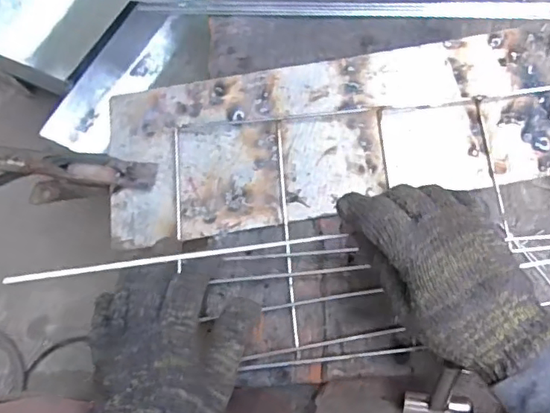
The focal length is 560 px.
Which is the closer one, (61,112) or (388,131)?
(388,131)

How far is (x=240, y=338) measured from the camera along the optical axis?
44.5cm

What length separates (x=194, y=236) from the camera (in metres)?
0.516

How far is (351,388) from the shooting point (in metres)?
0.840

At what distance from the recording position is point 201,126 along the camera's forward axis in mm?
553

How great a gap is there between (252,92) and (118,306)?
229 millimetres

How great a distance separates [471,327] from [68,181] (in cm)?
39.8

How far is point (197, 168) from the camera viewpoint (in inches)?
21.18

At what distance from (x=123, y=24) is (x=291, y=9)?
446 mm

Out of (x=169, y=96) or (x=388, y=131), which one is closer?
(x=388, y=131)

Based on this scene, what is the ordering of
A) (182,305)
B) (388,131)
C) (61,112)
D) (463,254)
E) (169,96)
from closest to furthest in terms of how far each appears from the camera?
(463,254)
(182,305)
(388,131)
(169,96)
(61,112)

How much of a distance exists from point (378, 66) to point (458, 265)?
270 mm

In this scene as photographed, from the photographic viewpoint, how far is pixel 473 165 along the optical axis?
490mm

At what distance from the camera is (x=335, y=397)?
2.718 feet

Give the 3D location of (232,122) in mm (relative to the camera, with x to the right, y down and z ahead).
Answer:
(-35, -80, 549)

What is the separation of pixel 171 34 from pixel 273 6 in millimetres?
454

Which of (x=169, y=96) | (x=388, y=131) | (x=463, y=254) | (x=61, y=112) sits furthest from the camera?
(x=61, y=112)

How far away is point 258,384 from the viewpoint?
463mm

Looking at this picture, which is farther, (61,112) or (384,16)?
(61,112)

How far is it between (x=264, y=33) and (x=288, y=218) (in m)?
0.201

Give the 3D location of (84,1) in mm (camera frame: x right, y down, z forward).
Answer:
(-328, -369, 1094)

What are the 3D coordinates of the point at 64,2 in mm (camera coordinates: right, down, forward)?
(-365, -370, 1107)

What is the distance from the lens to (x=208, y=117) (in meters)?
0.555
